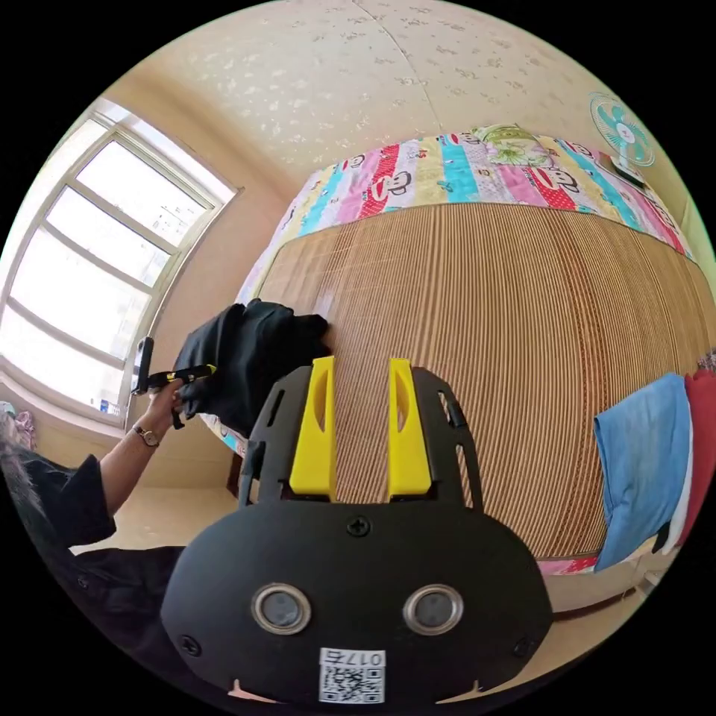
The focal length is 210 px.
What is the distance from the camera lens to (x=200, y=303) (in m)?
0.988

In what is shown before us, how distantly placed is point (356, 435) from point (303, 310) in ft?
1.253

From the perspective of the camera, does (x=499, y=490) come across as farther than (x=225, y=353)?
No

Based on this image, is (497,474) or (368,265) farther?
(368,265)

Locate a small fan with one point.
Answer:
(620, 134)

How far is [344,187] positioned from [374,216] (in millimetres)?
390

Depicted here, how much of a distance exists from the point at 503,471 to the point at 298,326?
0.493m

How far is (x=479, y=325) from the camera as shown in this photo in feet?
1.114

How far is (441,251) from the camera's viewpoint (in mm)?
418

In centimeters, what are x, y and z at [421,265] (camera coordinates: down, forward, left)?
(-22.8, 43.6, -14.3)

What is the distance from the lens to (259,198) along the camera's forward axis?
43.49 inches

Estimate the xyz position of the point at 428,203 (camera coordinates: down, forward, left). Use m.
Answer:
(-0.469, 0.485, -0.205)

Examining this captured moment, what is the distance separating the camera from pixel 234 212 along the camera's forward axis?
1.009 m

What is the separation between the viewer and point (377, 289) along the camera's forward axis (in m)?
0.473

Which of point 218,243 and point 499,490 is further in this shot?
point 218,243

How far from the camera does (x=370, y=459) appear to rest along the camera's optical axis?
362mm

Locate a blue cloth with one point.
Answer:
(645, 462)

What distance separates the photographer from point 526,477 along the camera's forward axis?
23.6 centimetres

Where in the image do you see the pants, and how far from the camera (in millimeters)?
(246, 358), 439 millimeters

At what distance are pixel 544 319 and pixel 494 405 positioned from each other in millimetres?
185
